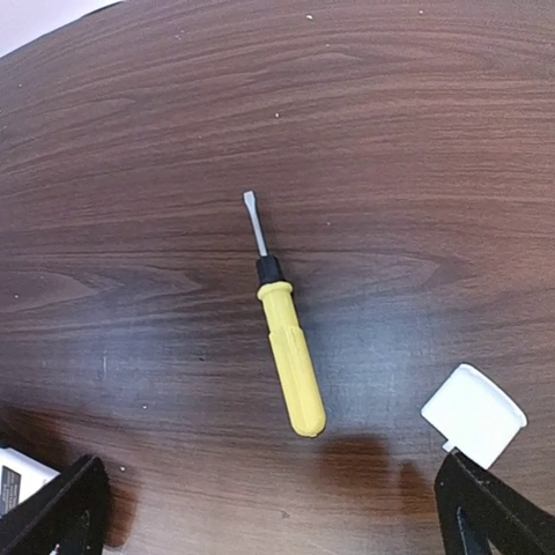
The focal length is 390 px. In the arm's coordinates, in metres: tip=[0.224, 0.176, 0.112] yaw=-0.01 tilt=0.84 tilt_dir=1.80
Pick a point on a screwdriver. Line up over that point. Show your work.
Screwdriver: pixel (305, 411)
Where the gripper would land: (326, 456)
Error right in the image ≈ -0.007 m
Error up in the image ≈ 0.024 m
Image right, in the arm's axes = (cos(yaw), sin(yaw)) = (cos(-0.01), sin(-0.01)) = (1.000, -0.010)
Image up, in the arm's axes = (-sin(yaw), cos(yaw)) = (0.010, 1.000)
Move = error right × image right + error up × image up = -0.007 × (1.000, -0.010) + 0.024 × (0.010, 1.000) = (-0.007, 0.024) m
Target = tip + move = (0.224, 0.176) + (-0.007, 0.024) = (0.217, 0.200) m
Length of the move = √((-0.007)² + 0.024²) = 0.025 m
Lined up already (within 0.02 m)? 0.025 ≥ 0.02, so no
